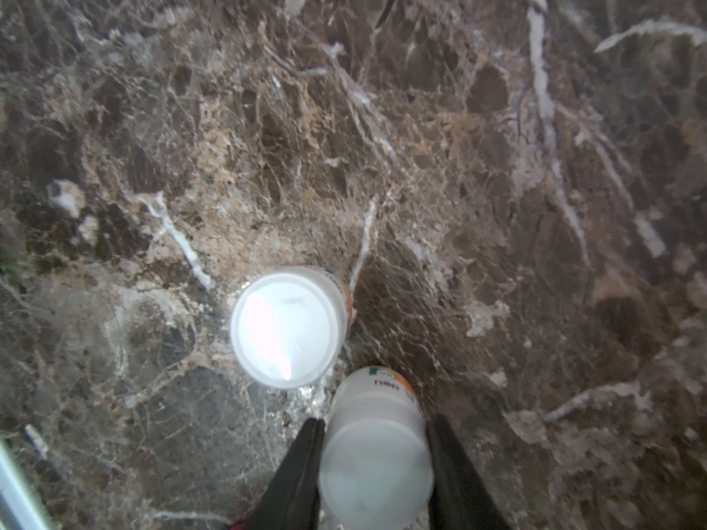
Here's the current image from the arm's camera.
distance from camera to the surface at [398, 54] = 11.3 cm
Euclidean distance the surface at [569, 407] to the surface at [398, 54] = 14.6 cm
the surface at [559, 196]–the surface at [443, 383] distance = 8.2 cm
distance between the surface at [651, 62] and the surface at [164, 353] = 21.9 cm
